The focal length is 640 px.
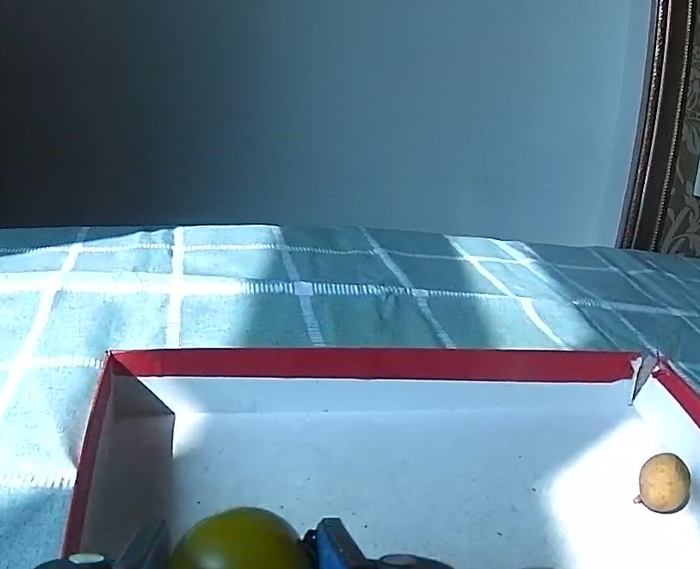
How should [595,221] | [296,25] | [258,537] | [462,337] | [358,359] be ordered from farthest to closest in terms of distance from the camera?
[595,221] → [296,25] → [462,337] → [358,359] → [258,537]

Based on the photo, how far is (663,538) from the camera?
0.266 meters

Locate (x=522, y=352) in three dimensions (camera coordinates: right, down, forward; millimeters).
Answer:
(98, 36, 352)

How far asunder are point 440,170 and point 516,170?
5.47 inches

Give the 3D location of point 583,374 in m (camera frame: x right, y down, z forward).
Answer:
(0.140, 0.049, 0.364)

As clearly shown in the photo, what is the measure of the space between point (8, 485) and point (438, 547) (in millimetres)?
186

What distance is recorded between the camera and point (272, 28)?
1056 mm

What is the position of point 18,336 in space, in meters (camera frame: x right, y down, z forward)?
(-0.205, 0.028, 0.361)

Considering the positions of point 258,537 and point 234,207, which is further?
point 234,207

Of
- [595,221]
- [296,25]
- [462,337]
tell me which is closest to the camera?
[462,337]

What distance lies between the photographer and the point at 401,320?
451 mm

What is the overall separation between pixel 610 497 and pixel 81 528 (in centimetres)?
24.4

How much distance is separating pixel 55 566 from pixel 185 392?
22.3 cm

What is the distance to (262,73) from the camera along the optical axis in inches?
42.69

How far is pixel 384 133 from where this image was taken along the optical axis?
1.120m

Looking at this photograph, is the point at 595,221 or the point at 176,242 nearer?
the point at 176,242

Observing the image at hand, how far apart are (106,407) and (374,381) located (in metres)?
0.136

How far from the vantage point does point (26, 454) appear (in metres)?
0.257

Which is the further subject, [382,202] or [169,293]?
[382,202]

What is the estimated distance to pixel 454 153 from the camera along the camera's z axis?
1128 mm

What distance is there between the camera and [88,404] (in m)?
0.304

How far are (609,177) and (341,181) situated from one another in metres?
0.492

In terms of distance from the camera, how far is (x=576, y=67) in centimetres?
105.0
